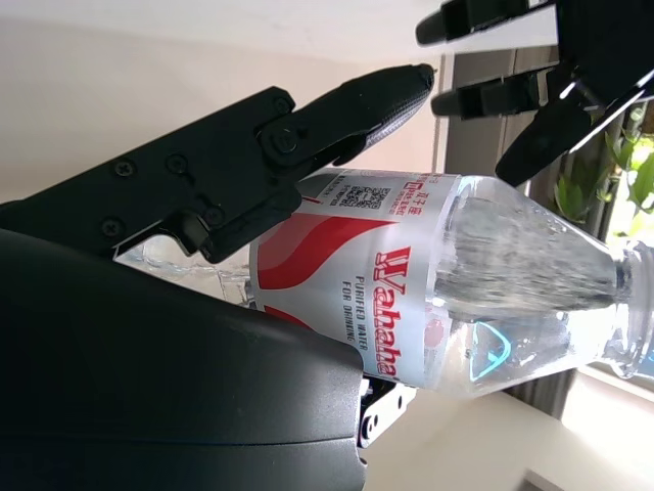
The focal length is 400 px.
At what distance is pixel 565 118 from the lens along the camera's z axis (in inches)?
7.39

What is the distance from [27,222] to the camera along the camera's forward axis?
0.208 feet

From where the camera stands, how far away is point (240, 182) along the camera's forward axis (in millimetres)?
81

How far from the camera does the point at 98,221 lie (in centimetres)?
6.8

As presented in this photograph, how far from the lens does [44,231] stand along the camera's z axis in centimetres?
6.5

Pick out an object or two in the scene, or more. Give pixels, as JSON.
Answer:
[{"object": "label", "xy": [347, 286]}]

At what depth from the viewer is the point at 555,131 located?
0.19 m

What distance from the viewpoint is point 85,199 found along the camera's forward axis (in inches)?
2.67
